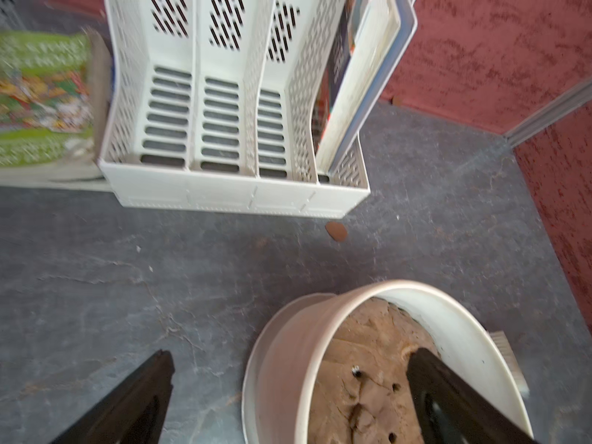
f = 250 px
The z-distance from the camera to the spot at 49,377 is 240 mm.
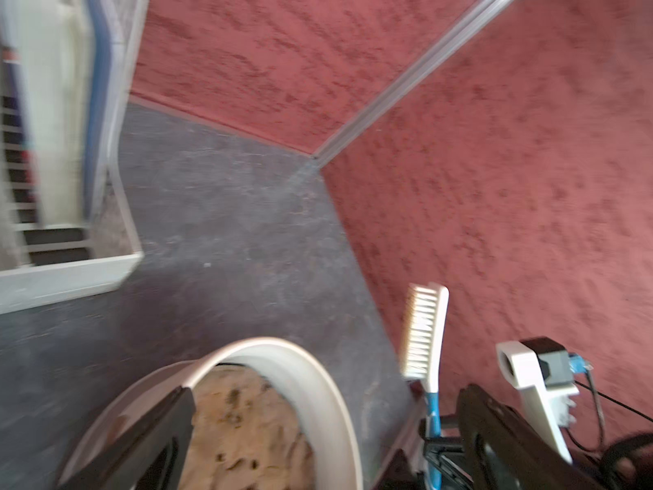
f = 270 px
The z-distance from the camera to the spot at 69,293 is 279 mm.
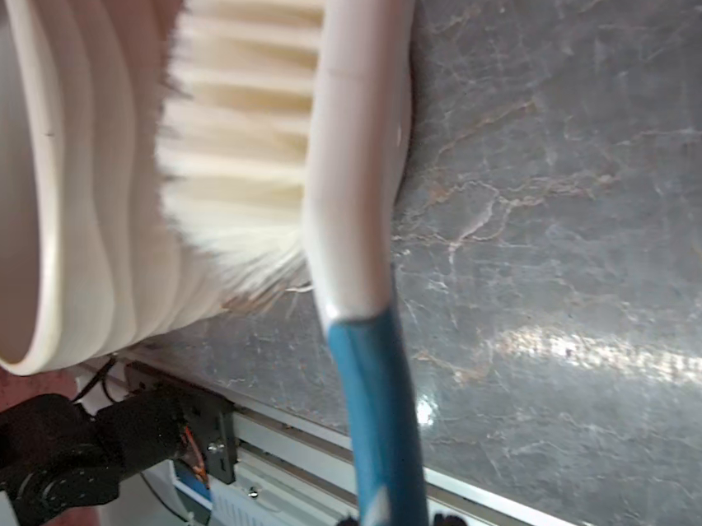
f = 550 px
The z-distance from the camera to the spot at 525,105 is 236 mm.
